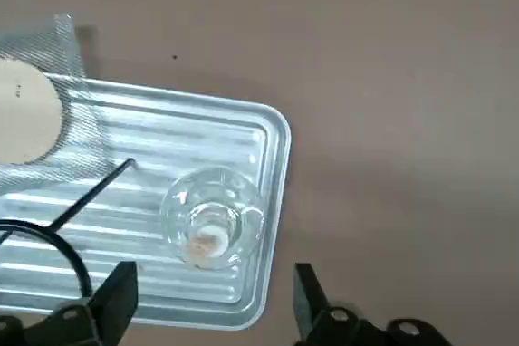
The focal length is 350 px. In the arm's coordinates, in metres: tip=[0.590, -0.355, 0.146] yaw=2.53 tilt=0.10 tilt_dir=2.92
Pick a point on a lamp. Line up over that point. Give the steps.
Lamp: pixel (208, 224)
Where the gripper would land: (214, 236)
Error right in the image: about -0.003 m
Error up in the image: about 0.005 m
Image right, in the arm's axes = (cos(yaw), sin(yaw)) = (cos(2.53), sin(2.53)) = (-0.819, 0.574)
Image up, in the arm's axes = (-sin(yaw), cos(yaw)) = (-0.574, -0.819)
Move = error right * image right + error up * image up = -0.003 * (-0.819, 0.574) + 0.005 * (-0.574, -0.819) = (0.000, -0.006) m
Target = tip + move = (0.590, -0.355) + (0.000, -0.006) = (0.590, -0.361) m
Distance to move = sqrt(0.000^2 + (-0.006)^2) = 0.006 m
Lined up to begin with (within 0.02 m)? 0.006 < 0.02, so yes
